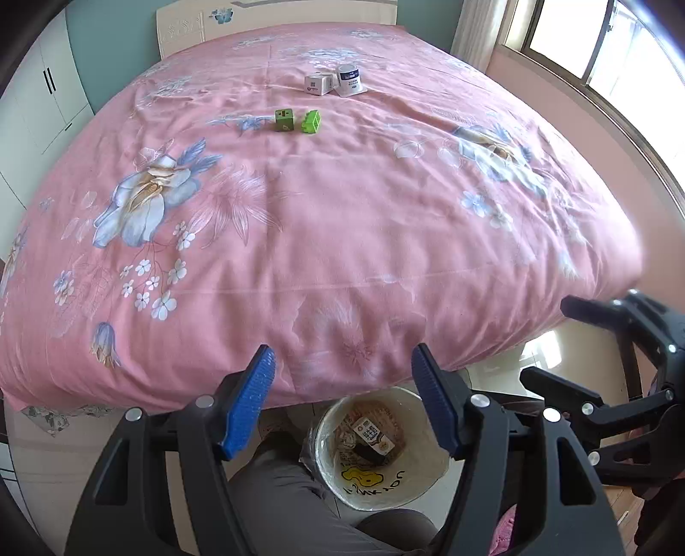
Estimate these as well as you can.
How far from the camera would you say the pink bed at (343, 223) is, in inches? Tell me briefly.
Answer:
Close to 10.9 inches.
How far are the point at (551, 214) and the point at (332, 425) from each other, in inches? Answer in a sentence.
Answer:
I get 22.4 inches.
